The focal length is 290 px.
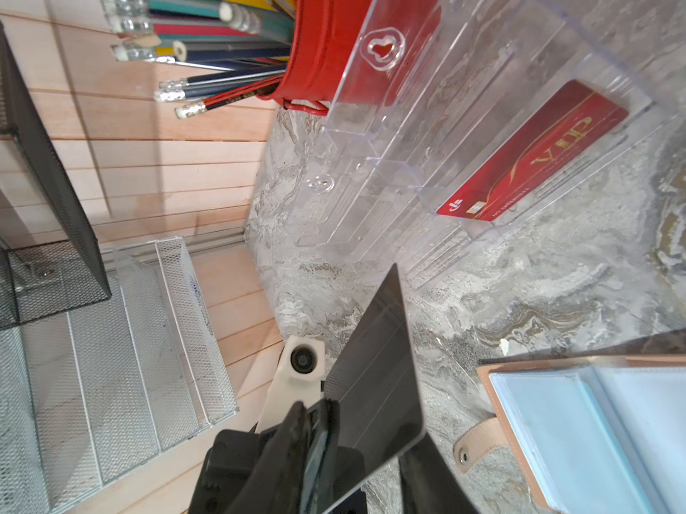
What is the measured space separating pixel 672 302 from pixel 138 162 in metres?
0.59

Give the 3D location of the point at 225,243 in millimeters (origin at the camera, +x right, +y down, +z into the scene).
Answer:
(-285, -30, 708)

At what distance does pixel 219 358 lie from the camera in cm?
52.0

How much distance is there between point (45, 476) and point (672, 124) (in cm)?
75.3

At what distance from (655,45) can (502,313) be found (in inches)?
6.18

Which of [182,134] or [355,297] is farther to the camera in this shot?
[182,134]

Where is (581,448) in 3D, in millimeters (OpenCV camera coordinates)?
(151, 113, 179)

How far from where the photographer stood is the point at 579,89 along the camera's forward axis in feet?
0.38

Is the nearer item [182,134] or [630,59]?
[630,59]

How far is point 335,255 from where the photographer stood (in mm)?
381

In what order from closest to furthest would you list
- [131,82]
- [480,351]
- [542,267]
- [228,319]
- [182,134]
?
1. [542,267]
2. [480,351]
3. [131,82]
4. [182,134]
5. [228,319]

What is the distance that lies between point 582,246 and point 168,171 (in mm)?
555

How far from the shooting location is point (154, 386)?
0.50 m

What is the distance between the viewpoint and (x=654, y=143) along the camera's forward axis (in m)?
0.13

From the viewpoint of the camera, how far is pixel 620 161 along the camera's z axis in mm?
142

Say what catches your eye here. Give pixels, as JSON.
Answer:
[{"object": "black card", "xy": [376, 369]}, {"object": "clear rack", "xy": [403, 146]}]

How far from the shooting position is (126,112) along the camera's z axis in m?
0.38

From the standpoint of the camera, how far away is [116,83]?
34.8 centimetres
